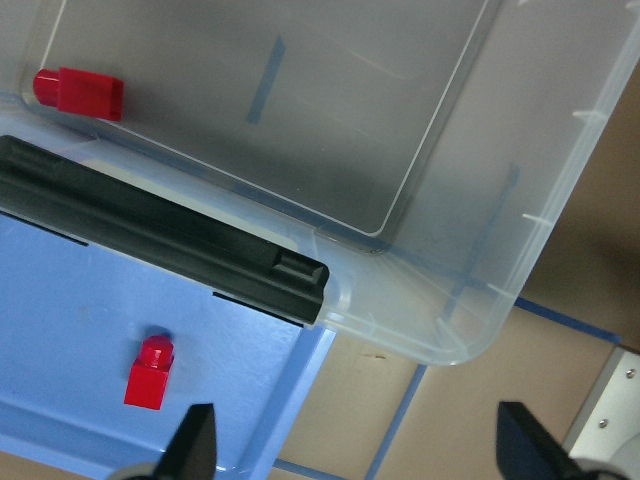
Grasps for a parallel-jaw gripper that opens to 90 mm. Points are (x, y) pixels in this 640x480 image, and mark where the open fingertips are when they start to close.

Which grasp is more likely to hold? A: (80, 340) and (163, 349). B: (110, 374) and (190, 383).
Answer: B

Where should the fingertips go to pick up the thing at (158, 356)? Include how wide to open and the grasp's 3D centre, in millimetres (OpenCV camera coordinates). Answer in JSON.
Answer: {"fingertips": [[123, 359], [184, 370]], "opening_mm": 53, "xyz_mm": [-152, 112, 413]}

